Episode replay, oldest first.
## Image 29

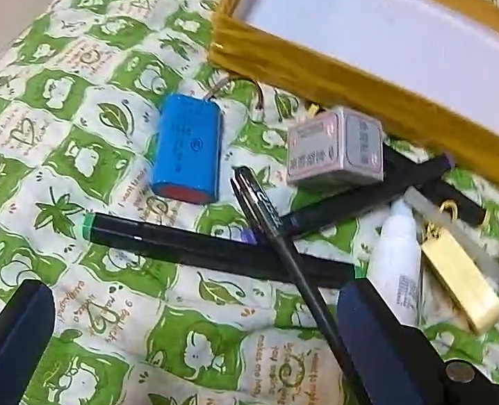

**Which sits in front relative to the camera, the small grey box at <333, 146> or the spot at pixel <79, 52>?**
The small grey box at <333, 146> is nearer.

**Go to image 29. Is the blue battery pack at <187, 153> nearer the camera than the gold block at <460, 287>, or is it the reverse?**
The gold block.

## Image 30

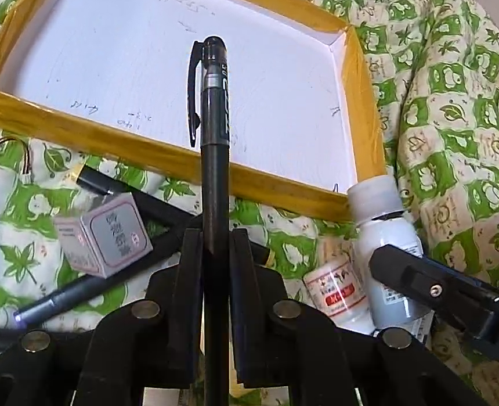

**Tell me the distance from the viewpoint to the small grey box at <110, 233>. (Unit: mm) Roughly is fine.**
It's 169 mm away.

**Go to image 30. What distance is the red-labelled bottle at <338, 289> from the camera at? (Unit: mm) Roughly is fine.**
The camera is 236 mm from the red-labelled bottle at <338, 289>.

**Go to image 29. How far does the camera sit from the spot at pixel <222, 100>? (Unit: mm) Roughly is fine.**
Roughly 276 mm from the viewpoint.

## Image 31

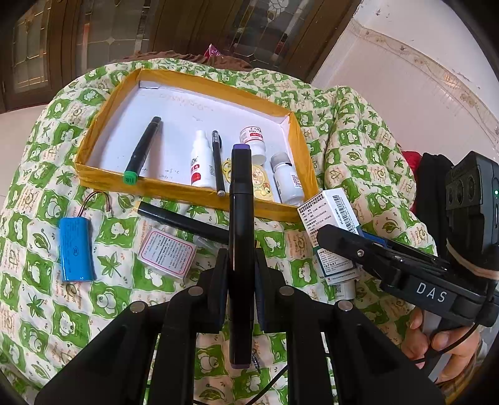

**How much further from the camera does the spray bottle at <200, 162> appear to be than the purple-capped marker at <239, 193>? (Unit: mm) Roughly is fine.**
About 104 mm.

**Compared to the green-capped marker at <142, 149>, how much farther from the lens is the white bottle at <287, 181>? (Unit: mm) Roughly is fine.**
by 89 mm

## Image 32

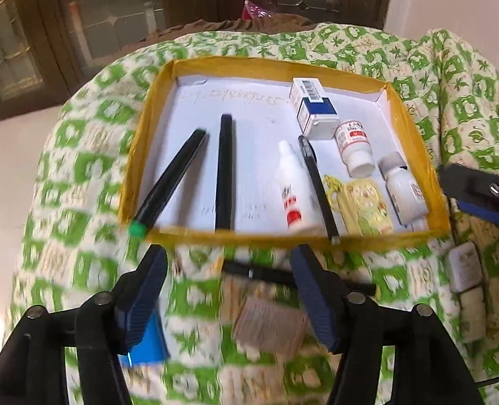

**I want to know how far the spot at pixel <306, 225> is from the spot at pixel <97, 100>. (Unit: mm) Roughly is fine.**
Around 277 mm, point to point.

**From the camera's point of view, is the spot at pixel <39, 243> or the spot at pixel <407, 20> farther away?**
The spot at pixel <407, 20> is more distant.

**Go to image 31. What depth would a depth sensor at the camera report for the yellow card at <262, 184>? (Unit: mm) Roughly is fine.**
Roughly 253 mm.

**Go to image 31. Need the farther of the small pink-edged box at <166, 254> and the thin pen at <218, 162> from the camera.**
The thin pen sits farther back.

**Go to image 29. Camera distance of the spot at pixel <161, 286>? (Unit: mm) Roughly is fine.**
I'd estimate 197 mm.

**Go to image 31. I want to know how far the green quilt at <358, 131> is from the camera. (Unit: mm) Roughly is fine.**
The green quilt at <358, 131> sits about 293 mm away.

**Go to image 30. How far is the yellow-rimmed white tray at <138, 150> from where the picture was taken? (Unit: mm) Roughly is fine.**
About 210 mm.

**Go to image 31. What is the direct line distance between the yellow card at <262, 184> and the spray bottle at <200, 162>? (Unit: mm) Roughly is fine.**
Looks like 87 mm.

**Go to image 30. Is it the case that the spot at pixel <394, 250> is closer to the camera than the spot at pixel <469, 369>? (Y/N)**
Y.

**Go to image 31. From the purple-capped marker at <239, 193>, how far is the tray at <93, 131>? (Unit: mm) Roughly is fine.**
It comes to 199 mm.

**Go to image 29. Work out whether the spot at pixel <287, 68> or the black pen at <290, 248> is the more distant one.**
I'd go with the spot at pixel <287, 68>.

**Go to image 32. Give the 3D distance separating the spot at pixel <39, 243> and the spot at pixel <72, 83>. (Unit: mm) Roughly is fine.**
Just about 1272 mm.

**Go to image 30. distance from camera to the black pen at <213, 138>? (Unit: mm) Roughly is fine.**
The depth is 118 mm.

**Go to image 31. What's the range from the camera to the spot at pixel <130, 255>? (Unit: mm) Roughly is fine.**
163 mm, roughly.

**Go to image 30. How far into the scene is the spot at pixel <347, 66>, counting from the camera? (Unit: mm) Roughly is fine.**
365 mm from the camera.

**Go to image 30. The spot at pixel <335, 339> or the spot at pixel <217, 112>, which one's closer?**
The spot at pixel <335, 339> is nearer.

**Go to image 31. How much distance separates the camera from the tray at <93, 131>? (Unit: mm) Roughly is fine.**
The camera is 168 mm from the tray at <93, 131>.

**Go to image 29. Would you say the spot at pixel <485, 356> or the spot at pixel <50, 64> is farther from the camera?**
The spot at pixel <50, 64>, by depth.

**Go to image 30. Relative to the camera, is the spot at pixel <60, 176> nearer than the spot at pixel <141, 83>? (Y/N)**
Y.

